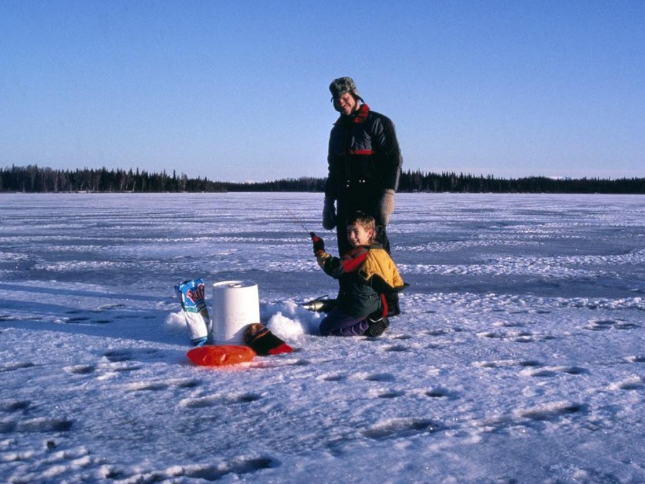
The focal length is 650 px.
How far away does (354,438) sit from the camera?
2.47 m

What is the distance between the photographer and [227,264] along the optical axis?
8.28 meters

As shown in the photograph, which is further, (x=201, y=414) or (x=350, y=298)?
(x=350, y=298)

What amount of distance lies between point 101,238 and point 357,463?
1128 centimetres

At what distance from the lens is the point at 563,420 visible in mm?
2655

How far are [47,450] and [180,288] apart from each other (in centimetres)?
182

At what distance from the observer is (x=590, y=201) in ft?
135

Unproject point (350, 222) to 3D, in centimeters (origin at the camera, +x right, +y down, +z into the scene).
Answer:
(19, -14, 446)

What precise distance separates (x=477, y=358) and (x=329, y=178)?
201 cm

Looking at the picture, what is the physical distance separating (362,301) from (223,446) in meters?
2.02

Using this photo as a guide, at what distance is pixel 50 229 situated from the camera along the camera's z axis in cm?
1522

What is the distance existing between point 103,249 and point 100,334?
247 inches

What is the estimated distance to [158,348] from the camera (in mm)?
3908

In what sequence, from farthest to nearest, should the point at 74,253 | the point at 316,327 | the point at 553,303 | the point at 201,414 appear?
the point at 74,253 > the point at 553,303 > the point at 316,327 > the point at 201,414

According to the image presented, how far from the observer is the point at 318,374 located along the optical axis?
335 centimetres

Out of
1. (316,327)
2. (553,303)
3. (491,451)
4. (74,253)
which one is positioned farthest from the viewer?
(74,253)

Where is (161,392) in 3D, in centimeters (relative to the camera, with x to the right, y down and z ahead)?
(-76, 71, 307)

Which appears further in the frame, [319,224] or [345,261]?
[319,224]

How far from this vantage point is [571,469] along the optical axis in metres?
2.18

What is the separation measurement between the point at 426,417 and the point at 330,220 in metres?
2.66

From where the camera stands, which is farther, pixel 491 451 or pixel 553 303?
pixel 553 303

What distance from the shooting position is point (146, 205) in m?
34.1

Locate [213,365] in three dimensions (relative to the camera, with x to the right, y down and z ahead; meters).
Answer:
(-0.59, 0.66, 3.50)
